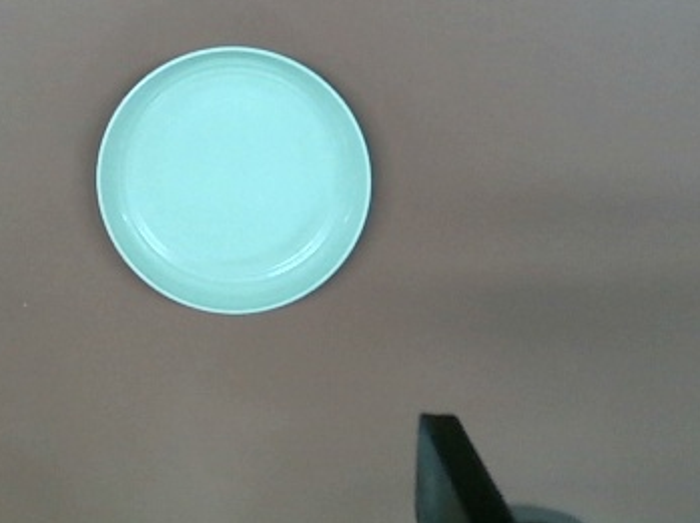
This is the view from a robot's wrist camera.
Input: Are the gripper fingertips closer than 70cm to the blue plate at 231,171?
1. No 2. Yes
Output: 2. Yes
